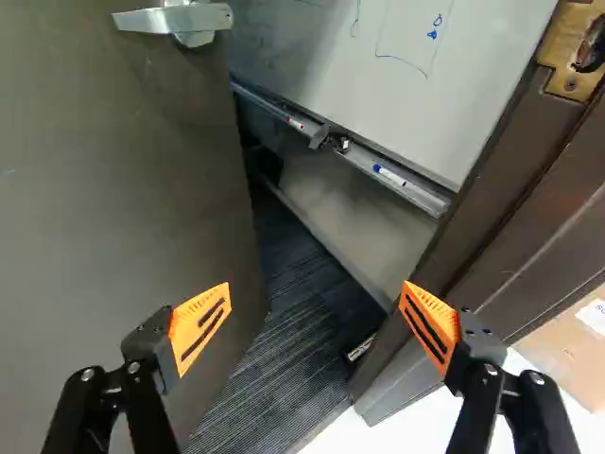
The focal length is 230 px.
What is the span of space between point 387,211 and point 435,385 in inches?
27.09

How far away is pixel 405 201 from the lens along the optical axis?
874 mm

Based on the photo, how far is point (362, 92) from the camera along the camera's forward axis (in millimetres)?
650

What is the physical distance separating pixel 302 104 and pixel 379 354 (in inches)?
36.04

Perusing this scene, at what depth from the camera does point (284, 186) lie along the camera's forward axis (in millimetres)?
1645

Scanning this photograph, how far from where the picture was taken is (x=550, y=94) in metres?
0.15

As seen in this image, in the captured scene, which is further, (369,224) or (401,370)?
(369,224)

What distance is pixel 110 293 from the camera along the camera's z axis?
327 millimetres

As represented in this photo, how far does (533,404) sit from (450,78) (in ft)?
1.89

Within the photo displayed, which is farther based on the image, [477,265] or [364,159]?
[364,159]

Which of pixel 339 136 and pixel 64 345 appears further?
pixel 339 136

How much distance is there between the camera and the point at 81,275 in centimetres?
28.5

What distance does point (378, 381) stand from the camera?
1.798ft

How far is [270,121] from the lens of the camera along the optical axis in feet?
5.87

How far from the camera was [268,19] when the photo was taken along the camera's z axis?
0.88 meters

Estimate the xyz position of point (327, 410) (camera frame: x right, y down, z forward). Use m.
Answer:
(0.060, 0.613, 0.789)

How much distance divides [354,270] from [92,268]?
3.402ft

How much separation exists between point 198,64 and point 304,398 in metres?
0.98

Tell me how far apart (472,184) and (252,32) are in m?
1.26

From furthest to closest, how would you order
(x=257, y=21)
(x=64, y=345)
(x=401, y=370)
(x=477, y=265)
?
(x=257, y=21)
(x=401, y=370)
(x=64, y=345)
(x=477, y=265)

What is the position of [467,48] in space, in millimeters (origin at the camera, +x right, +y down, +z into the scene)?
(298, -357, 415)

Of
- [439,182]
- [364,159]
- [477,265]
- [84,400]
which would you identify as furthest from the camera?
[364,159]

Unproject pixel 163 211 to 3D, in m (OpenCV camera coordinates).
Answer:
(-0.241, -0.041, 0.366)
